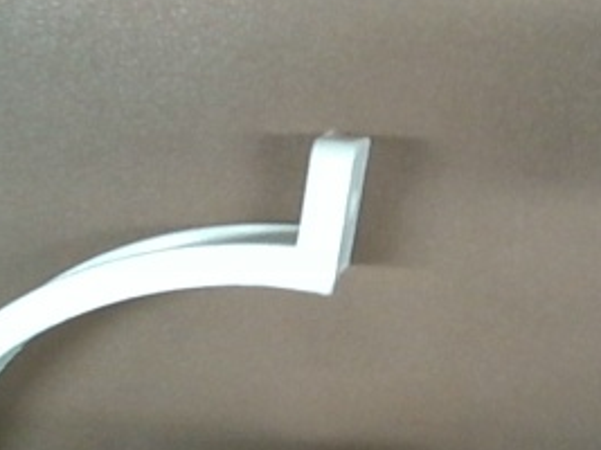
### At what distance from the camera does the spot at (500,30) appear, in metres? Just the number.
0.156

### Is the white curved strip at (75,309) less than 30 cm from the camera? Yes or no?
yes

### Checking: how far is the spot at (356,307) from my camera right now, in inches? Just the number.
6.7

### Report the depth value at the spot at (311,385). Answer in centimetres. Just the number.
17.6

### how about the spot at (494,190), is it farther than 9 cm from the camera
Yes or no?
yes

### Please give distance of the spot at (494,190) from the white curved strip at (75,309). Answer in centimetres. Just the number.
7.8

